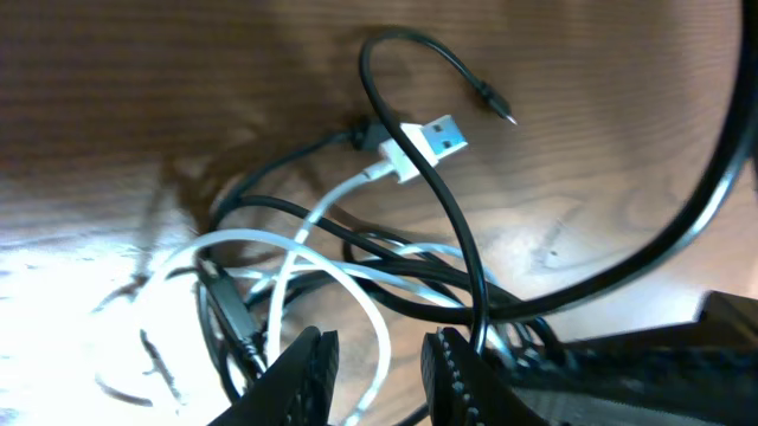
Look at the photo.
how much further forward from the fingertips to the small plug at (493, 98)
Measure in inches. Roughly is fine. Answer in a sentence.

Projected onto the approach axis, the distance from the fingertips to the small plug at (493, 98) comes to 5 in.

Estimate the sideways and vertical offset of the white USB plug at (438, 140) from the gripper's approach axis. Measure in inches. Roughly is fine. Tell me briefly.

Move the gripper 1 in right and 1 in up.

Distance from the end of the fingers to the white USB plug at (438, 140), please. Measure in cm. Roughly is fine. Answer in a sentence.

Measured at the fingertips, my distance to the white USB plug at (438, 140) is 11 cm.

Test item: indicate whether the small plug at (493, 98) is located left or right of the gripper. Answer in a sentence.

Measured against the claw, the small plug at (493, 98) lies right.

